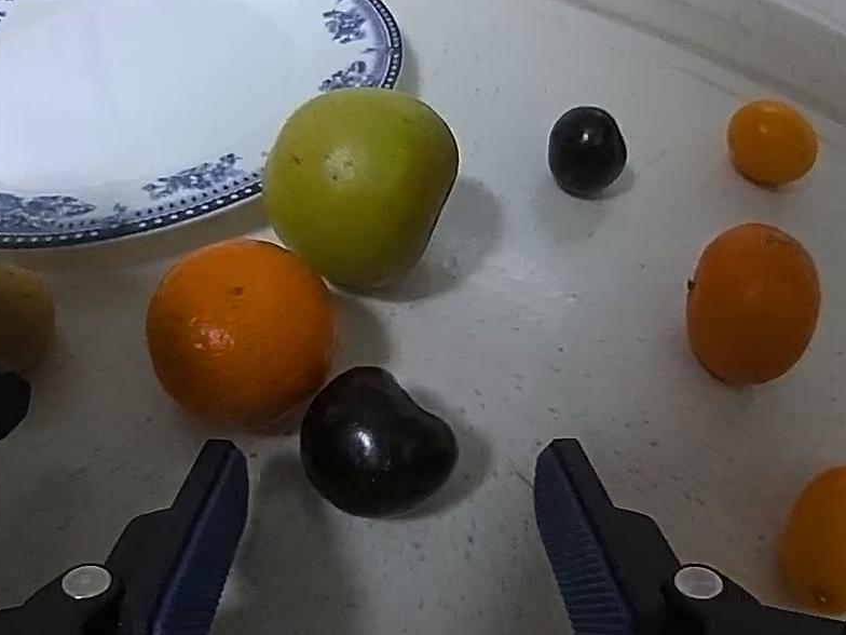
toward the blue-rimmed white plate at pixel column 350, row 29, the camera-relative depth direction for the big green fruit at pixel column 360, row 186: farther
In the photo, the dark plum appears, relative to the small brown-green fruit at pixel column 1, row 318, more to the right.
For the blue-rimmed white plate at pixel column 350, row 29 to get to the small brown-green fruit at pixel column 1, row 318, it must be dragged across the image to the left.
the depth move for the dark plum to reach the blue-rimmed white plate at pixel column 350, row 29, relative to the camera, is farther
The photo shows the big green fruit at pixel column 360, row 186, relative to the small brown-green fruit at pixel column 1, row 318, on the right.
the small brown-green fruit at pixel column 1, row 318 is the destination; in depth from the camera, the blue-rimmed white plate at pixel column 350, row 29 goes closer
